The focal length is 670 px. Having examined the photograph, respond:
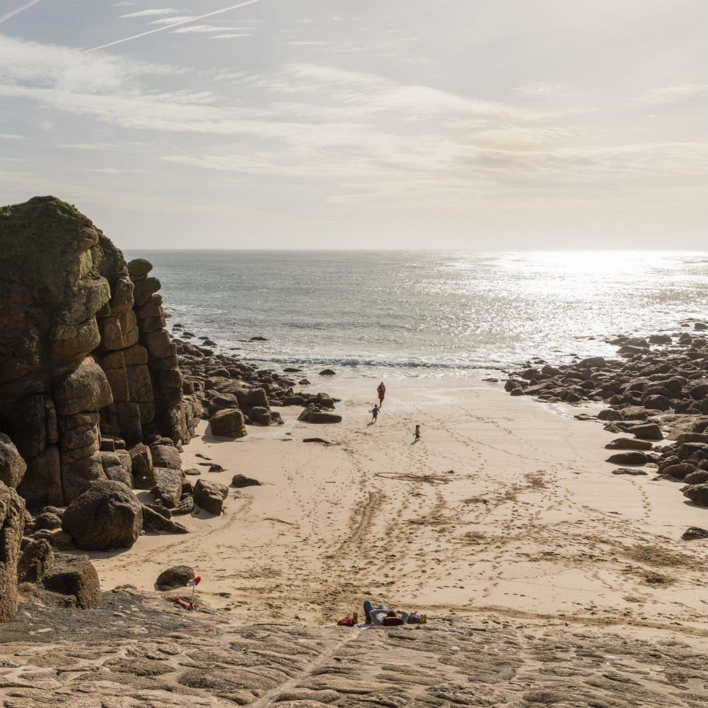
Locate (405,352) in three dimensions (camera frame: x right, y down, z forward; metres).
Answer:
(4.43, -0.14, 57.88)

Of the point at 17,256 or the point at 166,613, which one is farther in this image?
the point at 17,256

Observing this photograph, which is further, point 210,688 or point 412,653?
point 412,653

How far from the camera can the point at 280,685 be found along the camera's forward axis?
7805mm

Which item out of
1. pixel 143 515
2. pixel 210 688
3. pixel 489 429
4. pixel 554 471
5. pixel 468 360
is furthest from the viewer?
pixel 468 360

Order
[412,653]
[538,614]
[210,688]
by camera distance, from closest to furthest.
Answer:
1. [210,688]
2. [412,653]
3. [538,614]

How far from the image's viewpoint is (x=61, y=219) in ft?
61.9

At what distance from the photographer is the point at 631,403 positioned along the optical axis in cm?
3797

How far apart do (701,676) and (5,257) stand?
18.3 m

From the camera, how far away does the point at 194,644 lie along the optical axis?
9.23 metres

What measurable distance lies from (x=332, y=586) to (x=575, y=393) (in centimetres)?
3001

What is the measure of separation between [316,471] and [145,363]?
731 centimetres

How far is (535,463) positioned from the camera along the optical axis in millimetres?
25656

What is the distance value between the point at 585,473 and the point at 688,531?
21.2ft

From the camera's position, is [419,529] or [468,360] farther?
[468,360]

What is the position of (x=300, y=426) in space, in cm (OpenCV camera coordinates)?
(-258, 347, 3198)

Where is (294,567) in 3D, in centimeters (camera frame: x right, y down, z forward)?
(-137, 490, 1533)

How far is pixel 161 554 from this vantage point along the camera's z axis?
1564 centimetres

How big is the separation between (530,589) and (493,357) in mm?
43915

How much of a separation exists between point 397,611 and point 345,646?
2276 millimetres

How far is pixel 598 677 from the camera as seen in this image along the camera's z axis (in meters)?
8.67

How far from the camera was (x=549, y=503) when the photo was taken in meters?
20.7

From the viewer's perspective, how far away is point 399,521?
18.9m
